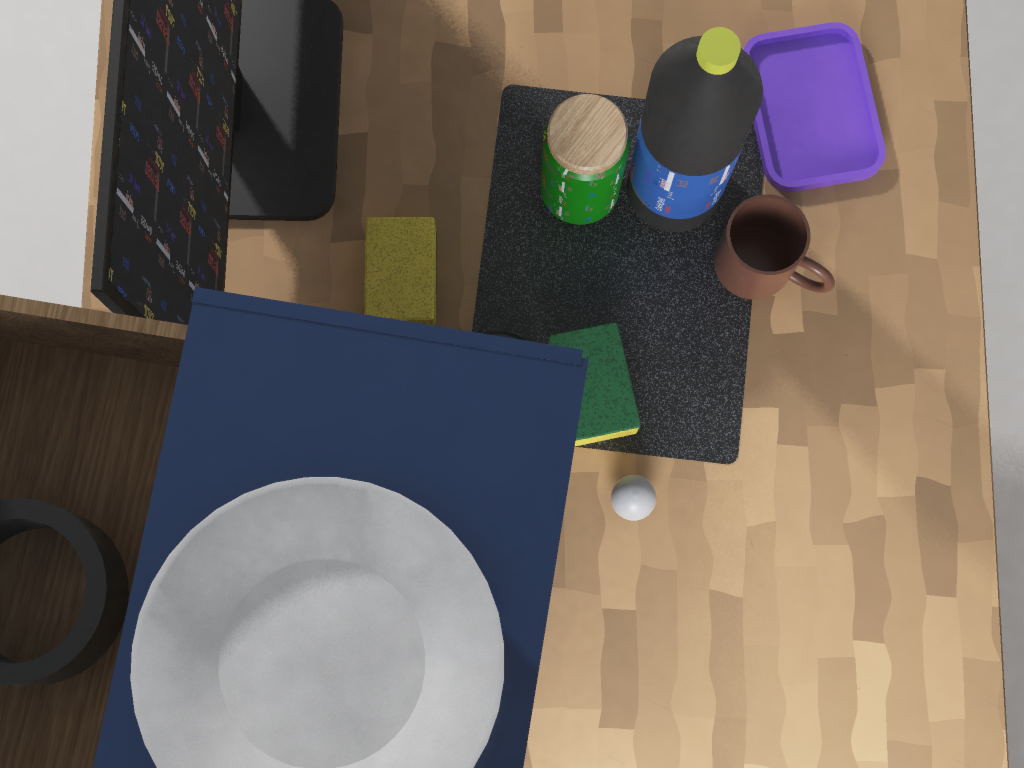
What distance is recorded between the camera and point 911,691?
130.9 centimetres

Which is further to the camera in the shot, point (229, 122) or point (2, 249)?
point (2, 249)

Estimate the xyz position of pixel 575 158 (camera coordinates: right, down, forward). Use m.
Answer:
(0.052, -0.186, 1.249)

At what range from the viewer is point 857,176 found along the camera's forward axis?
1387 mm

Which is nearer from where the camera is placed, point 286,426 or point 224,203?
point 286,426

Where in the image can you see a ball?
(633, 497)

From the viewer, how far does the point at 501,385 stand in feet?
2.46

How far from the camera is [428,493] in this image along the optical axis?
741 millimetres

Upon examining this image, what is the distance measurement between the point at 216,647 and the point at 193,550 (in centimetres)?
4.8

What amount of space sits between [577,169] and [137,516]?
54.0cm

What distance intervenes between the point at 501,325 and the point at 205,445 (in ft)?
2.12

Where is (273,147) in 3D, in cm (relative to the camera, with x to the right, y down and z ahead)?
(-22.0, -21.8, 139.6)

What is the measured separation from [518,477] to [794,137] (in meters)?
0.76

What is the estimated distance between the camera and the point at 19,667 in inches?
31.09

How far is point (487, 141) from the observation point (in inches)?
55.43

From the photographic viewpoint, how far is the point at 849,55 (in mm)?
1422

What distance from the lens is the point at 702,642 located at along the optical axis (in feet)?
4.32

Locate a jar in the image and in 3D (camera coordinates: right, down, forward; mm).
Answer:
(584, 158), at (60, -186, 1249)

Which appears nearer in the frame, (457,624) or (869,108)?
(457,624)
